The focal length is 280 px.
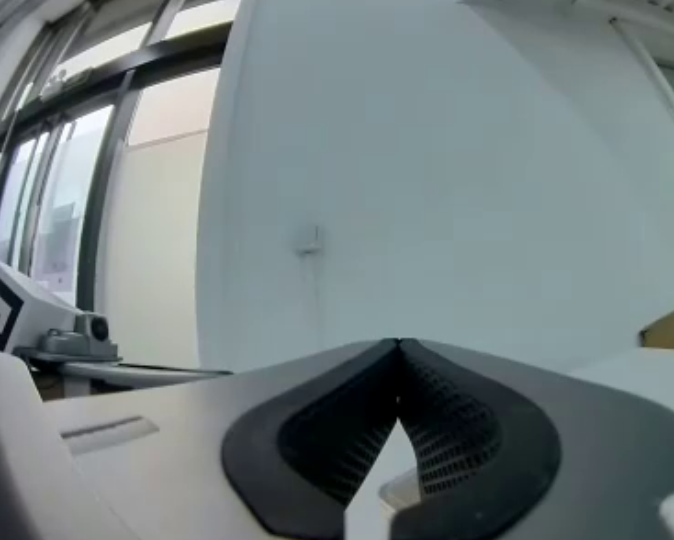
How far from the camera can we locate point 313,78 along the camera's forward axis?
0.920 meters

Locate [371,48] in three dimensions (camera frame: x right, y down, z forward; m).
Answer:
(0.108, -0.899, 0.901)

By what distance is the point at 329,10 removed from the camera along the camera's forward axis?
3.151 feet

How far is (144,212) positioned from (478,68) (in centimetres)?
173.1

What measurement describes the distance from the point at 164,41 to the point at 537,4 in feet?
7.780

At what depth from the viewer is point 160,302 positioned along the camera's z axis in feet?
4.107

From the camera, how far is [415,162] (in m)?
0.828

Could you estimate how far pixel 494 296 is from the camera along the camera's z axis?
29.63 inches

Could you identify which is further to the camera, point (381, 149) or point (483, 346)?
point (381, 149)

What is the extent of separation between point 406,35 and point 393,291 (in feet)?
3.498

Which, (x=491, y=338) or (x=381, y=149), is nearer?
(x=491, y=338)

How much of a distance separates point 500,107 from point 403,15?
0.662 meters

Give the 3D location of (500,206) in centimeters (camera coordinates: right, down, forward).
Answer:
(52.3, -18.9, 77.2)

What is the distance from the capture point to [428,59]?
0.860 metres

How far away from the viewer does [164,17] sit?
1484 mm

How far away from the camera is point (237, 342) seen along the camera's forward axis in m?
0.854

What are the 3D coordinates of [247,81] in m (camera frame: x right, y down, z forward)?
(-0.400, -0.734, 0.960)

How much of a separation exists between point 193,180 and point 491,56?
1514mm

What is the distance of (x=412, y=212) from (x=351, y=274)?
0.266 meters

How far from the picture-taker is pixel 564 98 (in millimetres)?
759
